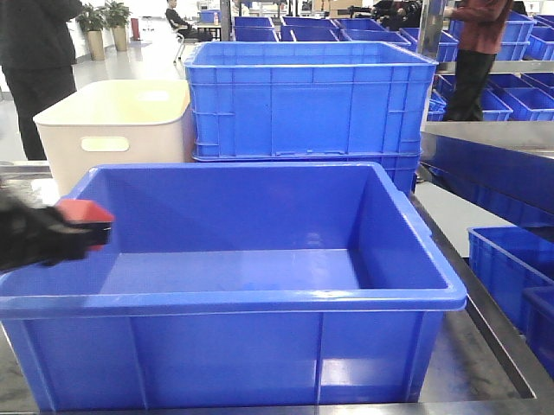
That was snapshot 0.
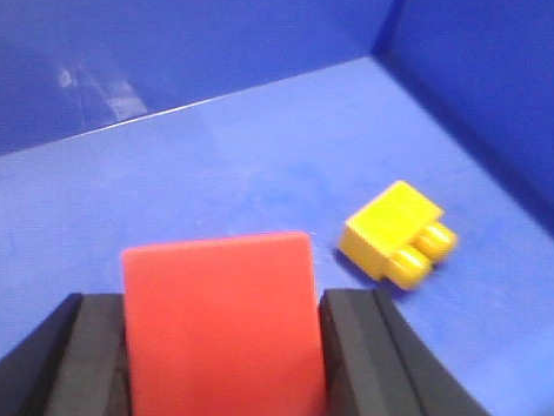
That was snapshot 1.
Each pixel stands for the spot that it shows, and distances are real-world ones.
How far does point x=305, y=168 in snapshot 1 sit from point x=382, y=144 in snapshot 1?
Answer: 3.0in.
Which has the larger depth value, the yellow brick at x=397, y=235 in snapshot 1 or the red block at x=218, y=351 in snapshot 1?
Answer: The yellow brick.
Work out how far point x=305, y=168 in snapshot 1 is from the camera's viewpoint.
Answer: 18.6in.
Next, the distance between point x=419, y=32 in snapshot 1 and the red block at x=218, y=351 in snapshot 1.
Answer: 19.0in.
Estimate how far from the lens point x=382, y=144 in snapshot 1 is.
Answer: 19.7in.
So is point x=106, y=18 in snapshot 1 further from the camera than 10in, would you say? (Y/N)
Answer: Y.
